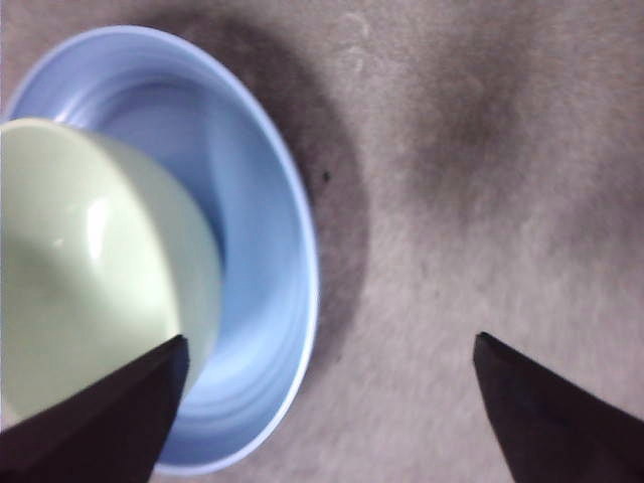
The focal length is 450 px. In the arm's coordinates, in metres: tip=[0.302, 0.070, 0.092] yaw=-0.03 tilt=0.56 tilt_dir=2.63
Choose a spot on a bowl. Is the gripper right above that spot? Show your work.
Bowl: at (91, 272)
Where the gripper would land: (412, 297)
Error right in the picture ≈ -0.166 m
Error up in the picture ≈ -0.003 m
Picture right, in the arm's axes = (cos(yaw), sin(yaw)) = (cos(-0.03), sin(-0.03)) = (1.000, -0.030)
Picture up, in the arm's axes = (-sin(yaw), cos(yaw)) = (0.030, 1.000)
Move = error right × picture right + error up × picture up = -0.166 × (1.000, -0.030) + (-0.003) × (0.030, 1.000) = (-0.166, 0.002) m
New position = tip + move = (0.302, 0.070) + (-0.166, 0.002) = (0.136, 0.072) m
Distance to move = √((-0.166)² + 0.002²) = 0.166 m
Lined up (within 0.02 m)? 0.166 ≥ 0.02, so no
